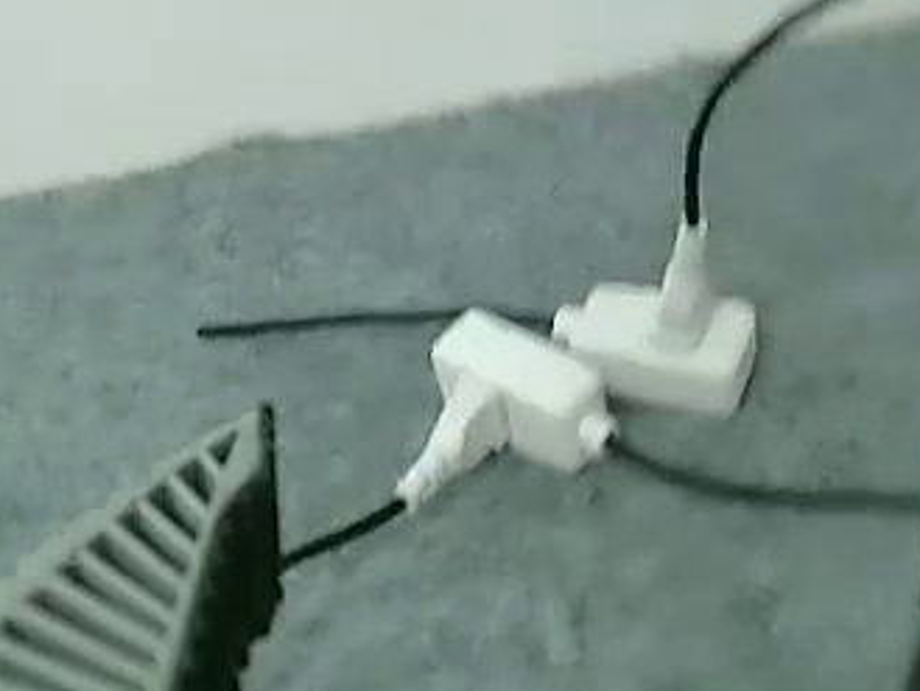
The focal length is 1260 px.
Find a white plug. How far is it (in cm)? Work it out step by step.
Pixel: (672, 345)
Edges: (632, 285), (722, 413)
Size in the image = √((722 − 632)² + (413 − 285)²) = 156 px
True size ≈ 4.5 cm
Distance = focal length × true size ÷ size in the image = 1260 × 4.5 ÷ 156 = 36.3 cm
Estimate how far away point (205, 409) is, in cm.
41.5
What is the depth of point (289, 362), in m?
0.424
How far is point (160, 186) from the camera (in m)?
0.542
